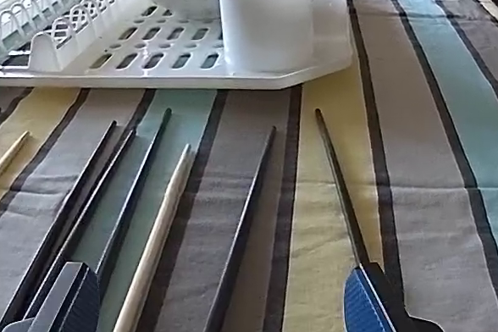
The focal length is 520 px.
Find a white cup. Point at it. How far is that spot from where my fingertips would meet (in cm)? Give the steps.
Where the fingertips would meet: at (221, 287), depth ≈ 12.9 cm
White cup: at (265, 4), depth ≈ 34.4 cm
Forward = object depth − fingertip depth = 34.4 − 12.9 = 21.5 cm
Right of the fingertips ≈ 3.2 cm
Down from the fingertips ≈ -13.0 cm
Total distance = √(forward² + right² + down²) = √(21.5² + 3.2² + (-13.0)²) = 25.3 cm
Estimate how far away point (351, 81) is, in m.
0.379
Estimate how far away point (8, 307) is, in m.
0.215
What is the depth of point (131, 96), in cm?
37.5
